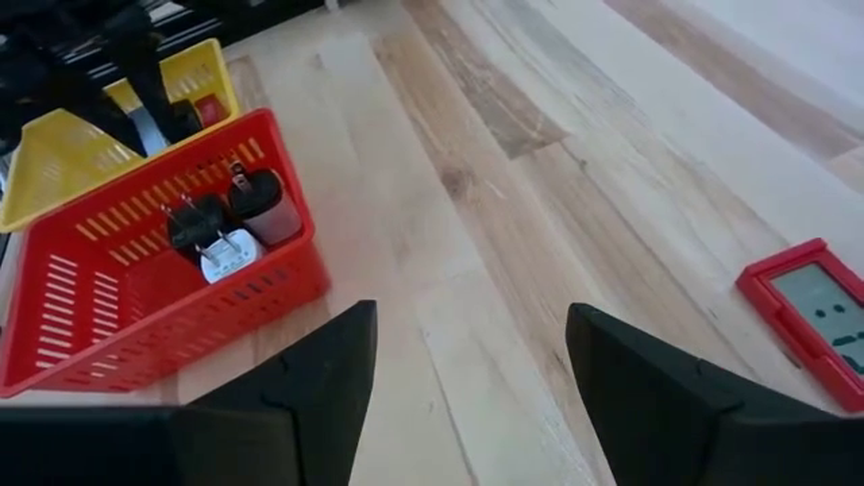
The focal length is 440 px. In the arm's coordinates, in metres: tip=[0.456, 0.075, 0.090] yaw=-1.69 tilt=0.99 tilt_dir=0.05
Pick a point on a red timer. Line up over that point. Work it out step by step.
Red timer: at (802, 289)
Where the gripper would land: (515, 419)
Offset right in the image: about 0.123 m
Offset up in the image: about 0.042 m
Image right, in the arm's axes = (cos(yaw), sin(yaw)) = (cos(-1.69), sin(-1.69)) = (-0.119, -0.993)
Image up, in the arm's axes = (-sin(yaw), cos(yaw)) = (0.993, -0.119)
Move = offset right * image right + offset up * image up = 0.123 * (-0.119, -0.993) + 0.042 * (0.993, -0.119) = (0.027, -0.127) m
Goal = tip + move = (0.456, 0.075) + (0.027, -0.127) = (0.483, -0.052) m
Length of the move = sqrt(0.027^2 + (-0.127)^2) = 0.130 m
Already lined up (within 0.02 m)? 0.130 >= 0.02, so no
